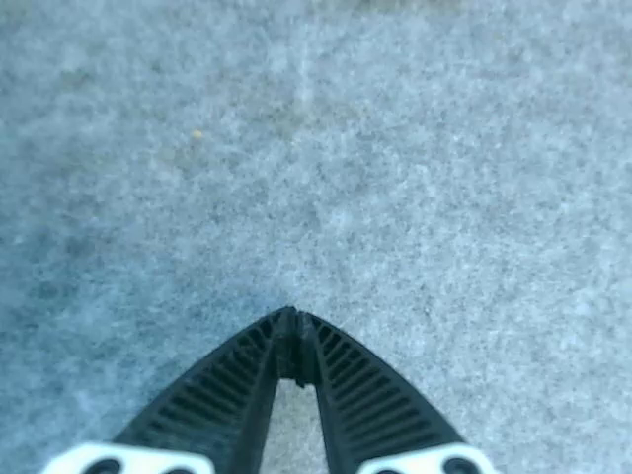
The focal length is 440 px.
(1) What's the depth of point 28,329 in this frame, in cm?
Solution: 11.8 cm.
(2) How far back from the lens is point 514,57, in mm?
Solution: 140 mm.
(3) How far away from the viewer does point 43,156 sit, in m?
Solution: 0.120 m.
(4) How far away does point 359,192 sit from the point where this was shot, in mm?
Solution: 132 mm.
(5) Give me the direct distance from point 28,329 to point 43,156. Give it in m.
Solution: 0.046 m.
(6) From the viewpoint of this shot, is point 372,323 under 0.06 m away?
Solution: No.
